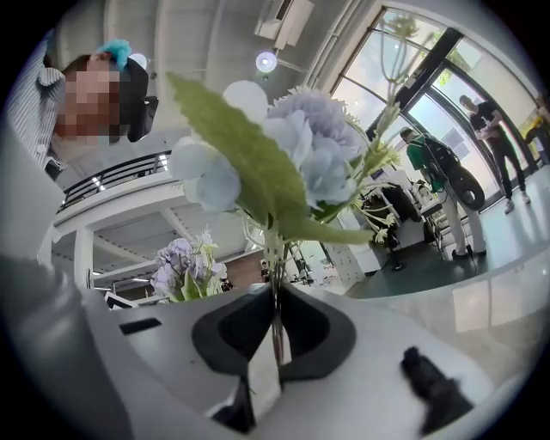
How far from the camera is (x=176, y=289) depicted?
180mm

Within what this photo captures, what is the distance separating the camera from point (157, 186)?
1536 millimetres

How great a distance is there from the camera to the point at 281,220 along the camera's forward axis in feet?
0.316

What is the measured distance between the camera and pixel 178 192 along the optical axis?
1.617 metres

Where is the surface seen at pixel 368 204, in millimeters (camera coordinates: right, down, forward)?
(1648, -279, 2030)

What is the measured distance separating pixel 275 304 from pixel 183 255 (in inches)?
7.71

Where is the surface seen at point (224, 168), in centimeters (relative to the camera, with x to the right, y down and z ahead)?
(-3.4, -3.4, 7.9)

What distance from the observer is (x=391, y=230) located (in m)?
1.783

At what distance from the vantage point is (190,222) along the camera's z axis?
264.0cm

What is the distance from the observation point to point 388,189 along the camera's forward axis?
195.1 centimetres

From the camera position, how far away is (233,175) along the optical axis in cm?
8.1

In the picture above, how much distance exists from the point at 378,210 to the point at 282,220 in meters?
2.405

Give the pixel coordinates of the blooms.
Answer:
(292,147)

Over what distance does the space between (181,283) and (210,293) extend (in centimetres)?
5.5
